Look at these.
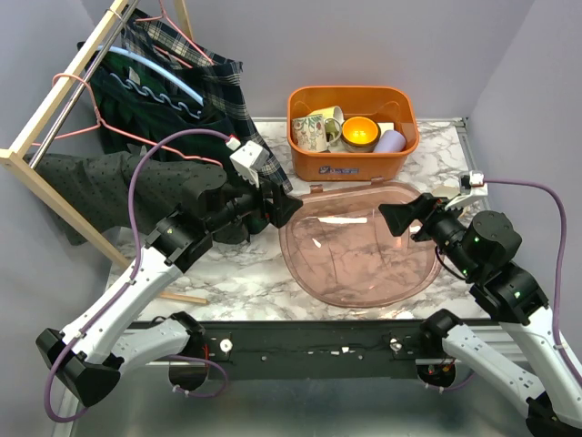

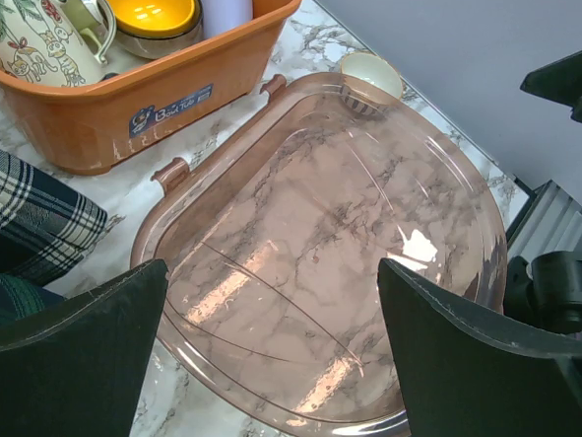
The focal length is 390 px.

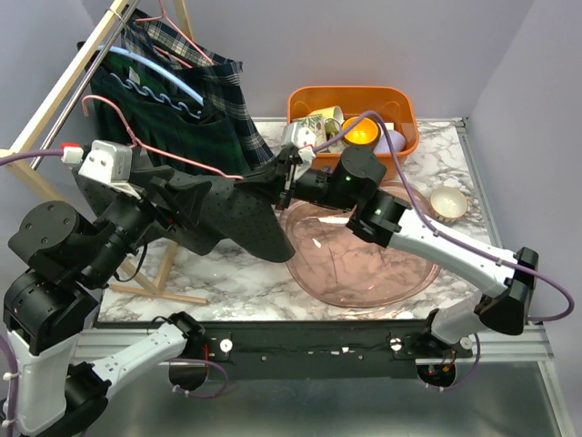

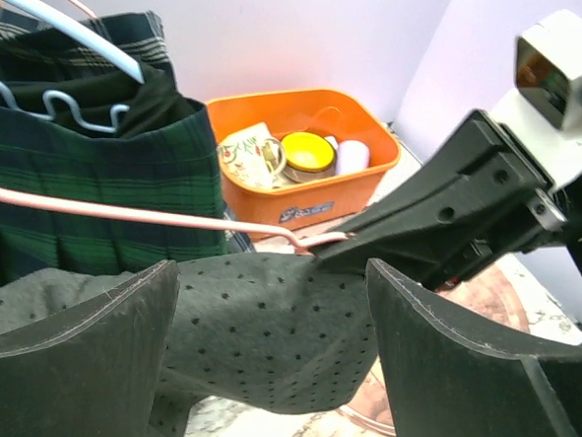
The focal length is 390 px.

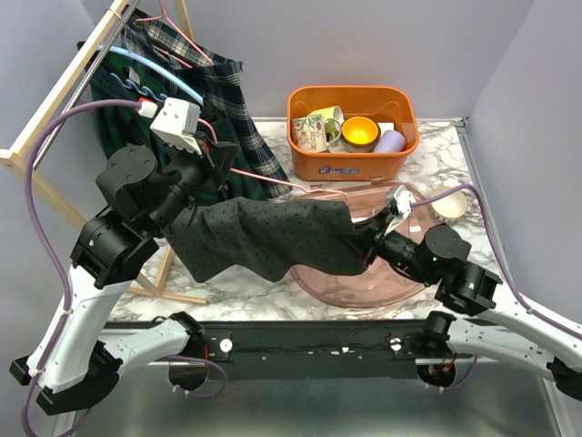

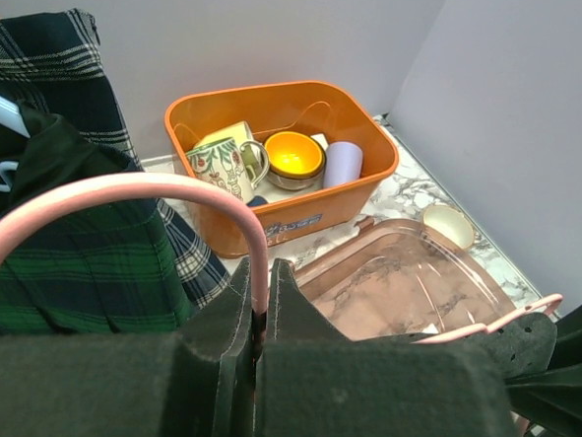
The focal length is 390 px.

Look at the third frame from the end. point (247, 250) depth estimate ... 594 mm
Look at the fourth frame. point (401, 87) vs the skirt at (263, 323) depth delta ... 848 mm
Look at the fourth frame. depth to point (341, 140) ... 952 mm
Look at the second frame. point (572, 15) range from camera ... 550 mm
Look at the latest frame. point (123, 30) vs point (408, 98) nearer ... point (123, 30)
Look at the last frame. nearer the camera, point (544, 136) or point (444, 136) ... point (544, 136)
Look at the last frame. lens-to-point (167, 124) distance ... 628 mm
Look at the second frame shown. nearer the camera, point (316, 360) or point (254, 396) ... point (254, 396)
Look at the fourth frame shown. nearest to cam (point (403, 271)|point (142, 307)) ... point (142, 307)
